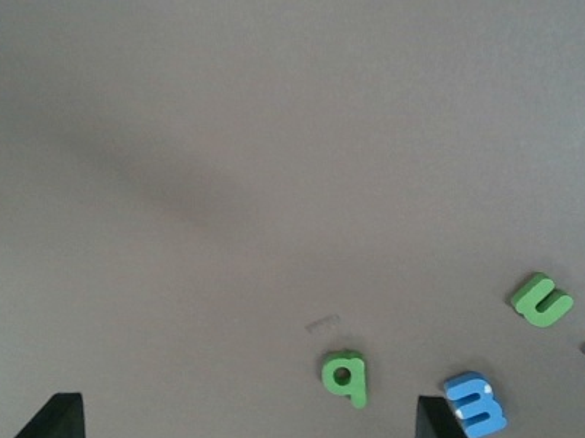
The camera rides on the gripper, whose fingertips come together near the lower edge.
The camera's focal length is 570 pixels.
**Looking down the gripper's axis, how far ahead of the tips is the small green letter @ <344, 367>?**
I'd say 15.9 cm.

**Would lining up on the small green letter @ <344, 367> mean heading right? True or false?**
True.

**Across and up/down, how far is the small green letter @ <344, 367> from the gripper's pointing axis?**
You'd move 4.4 cm right and 4.0 cm down.

